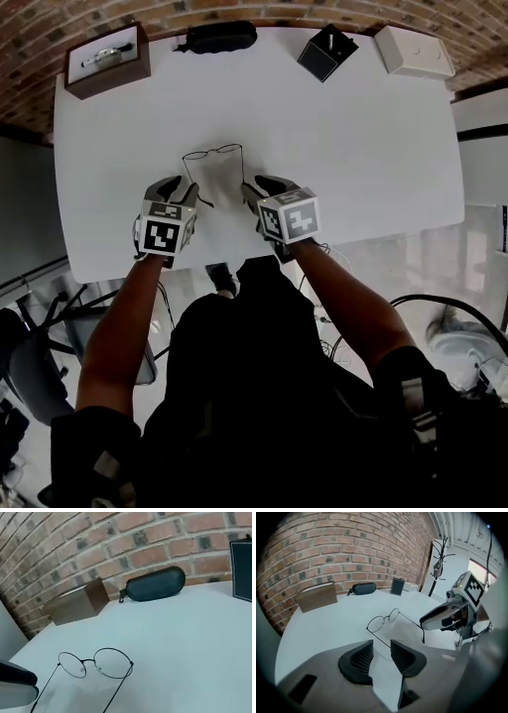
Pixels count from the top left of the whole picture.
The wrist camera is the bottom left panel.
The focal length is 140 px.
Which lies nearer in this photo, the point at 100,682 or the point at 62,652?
the point at 100,682

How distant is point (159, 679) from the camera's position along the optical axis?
0.545 ft

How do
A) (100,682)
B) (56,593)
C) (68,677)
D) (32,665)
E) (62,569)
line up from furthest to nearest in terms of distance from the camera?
(56,593), (62,569), (32,665), (68,677), (100,682)

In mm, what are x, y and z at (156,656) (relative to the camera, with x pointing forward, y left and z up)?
(205, -47, -66)

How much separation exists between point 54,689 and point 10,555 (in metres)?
0.691

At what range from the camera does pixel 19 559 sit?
1.797 ft

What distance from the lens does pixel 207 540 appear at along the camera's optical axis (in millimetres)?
376

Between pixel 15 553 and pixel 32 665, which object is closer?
pixel 32 665

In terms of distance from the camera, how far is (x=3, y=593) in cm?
68.1

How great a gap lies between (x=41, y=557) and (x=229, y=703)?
0.695 metres

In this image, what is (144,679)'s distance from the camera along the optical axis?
17.2cm

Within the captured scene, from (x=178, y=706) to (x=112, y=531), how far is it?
475 mm

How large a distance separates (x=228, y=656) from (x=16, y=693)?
26.8 centimetres

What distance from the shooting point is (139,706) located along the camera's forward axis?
0.138 metres

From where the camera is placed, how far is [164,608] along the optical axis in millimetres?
338

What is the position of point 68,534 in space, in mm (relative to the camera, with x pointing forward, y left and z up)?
(460, 191, 283)

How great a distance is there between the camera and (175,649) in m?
0.206
